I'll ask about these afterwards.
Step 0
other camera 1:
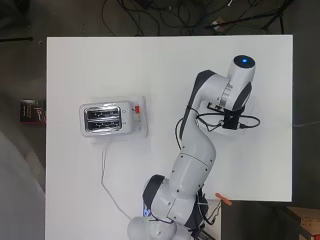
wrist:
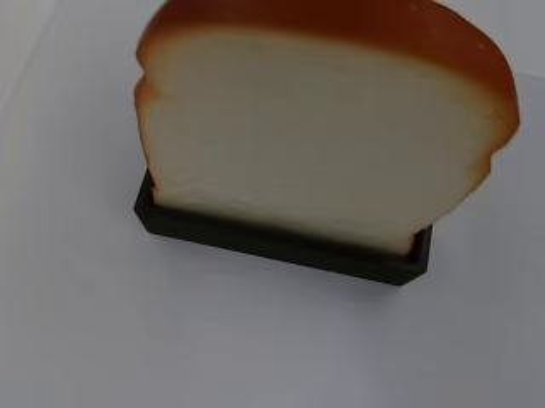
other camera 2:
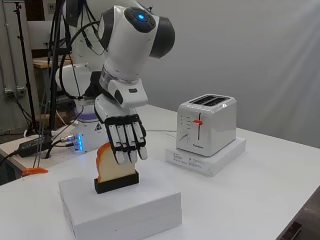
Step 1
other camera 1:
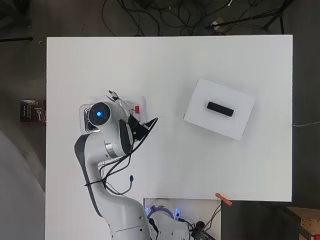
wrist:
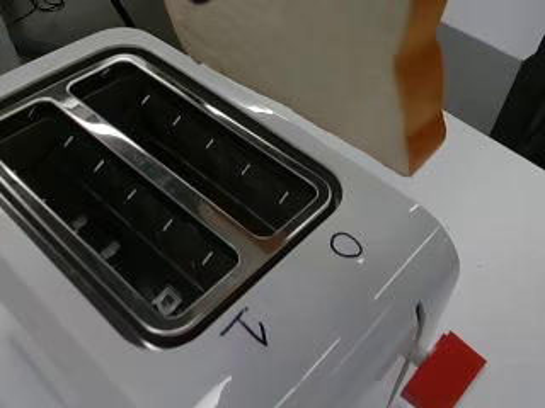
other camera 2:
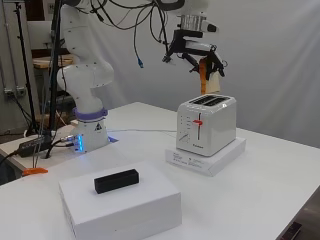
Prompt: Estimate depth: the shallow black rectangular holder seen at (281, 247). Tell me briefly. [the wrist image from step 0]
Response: Depth: 21.7cm.

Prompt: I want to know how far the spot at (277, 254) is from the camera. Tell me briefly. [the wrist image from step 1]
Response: Around 19.7cm.

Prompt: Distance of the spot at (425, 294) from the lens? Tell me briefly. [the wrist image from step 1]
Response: Approximately 20.3cm.

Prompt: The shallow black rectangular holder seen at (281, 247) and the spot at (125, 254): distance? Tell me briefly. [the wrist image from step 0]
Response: About 7.0cm apart.

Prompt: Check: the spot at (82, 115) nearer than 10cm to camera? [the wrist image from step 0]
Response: No.

